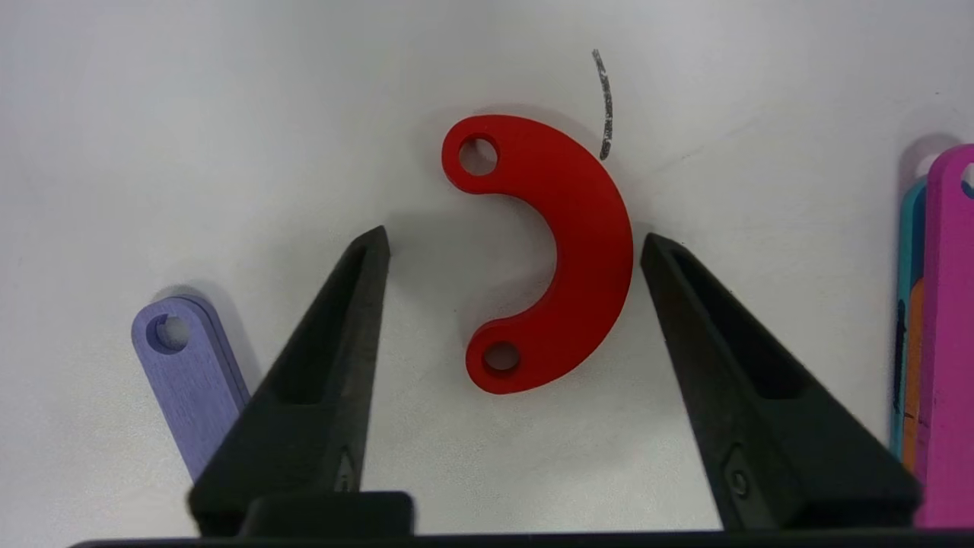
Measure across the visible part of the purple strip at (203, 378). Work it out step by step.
Physical span: about 2.0 cm
Edges: (156, 398), (237, 365)
Span in the image = sqrt((237 - 156)^2 + (398 - 365)^2) = 87 px
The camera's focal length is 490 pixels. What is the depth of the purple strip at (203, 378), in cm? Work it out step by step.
Depth = focal length * physical span / span in the image = 490 * 2.0 / 87 = 11.3 cm
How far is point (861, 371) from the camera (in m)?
0.132
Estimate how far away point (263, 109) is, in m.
0.112
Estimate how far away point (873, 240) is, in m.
0.126
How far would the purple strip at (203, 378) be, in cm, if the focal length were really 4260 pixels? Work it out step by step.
Depth = focal length * physical span / span in the image = 4260 * 2.0 / 87 = 97.9 cm
